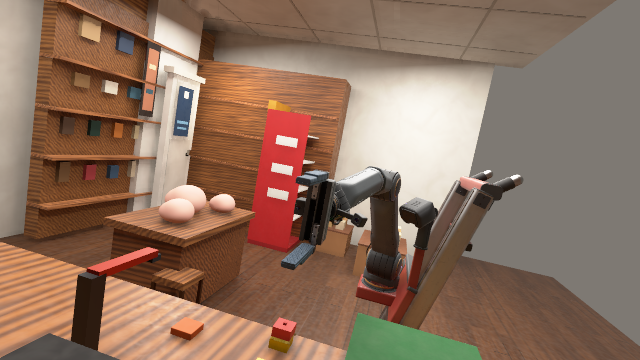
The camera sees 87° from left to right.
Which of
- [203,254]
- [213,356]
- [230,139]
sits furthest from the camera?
[230,139]

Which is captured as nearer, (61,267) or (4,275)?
(4,275)

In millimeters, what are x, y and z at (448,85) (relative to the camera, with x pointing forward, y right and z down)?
(5198, 1960, -1442)

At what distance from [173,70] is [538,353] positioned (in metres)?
5.268

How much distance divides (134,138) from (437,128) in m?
4.363

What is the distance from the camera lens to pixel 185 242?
95.38 inches

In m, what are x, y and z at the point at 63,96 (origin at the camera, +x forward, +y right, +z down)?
(3.556, -2.677, -0.871)

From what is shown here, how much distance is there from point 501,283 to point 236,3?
5482mm

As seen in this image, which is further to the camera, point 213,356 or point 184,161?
point 184,161

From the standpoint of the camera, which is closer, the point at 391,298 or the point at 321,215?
the point at 321,215

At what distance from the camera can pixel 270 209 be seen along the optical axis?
471.8cm

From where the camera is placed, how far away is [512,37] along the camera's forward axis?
3.982 meters

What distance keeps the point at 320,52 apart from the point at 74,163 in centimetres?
381.1

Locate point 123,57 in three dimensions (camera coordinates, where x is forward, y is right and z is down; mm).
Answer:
(4175, -2408, -1501)

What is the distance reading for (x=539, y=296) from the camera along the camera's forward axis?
15.829 feet

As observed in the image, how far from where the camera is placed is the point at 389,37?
4751 mm

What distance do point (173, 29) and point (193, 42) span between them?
0.479 meters

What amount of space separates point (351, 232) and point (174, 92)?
3.289 metres

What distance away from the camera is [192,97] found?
506.7cm

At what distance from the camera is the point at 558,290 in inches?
207.08

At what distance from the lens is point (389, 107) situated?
5.421 m

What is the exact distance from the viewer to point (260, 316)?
2.977 m

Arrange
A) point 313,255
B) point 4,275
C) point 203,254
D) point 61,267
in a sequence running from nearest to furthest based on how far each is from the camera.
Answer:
point 4,275 < point 61,267 < point 203,254 < point 313,255
